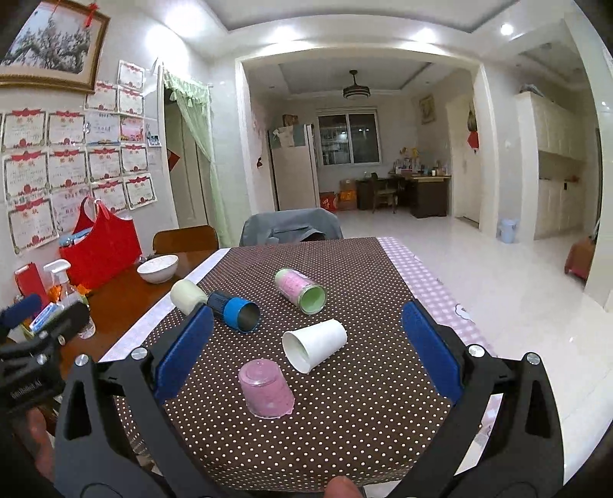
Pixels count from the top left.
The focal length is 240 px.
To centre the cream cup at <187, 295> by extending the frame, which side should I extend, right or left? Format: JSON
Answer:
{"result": "left"}
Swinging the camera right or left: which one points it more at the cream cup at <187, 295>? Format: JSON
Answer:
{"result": "left"}
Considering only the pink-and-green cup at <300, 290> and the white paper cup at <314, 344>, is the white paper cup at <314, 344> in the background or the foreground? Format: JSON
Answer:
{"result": "the foreground"}
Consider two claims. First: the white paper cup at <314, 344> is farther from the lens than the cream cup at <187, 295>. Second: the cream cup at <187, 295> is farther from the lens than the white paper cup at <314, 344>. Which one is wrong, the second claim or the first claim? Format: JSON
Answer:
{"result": "the first claim"}
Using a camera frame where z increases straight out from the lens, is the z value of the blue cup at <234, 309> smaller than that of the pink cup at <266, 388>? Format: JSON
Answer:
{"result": "no"}
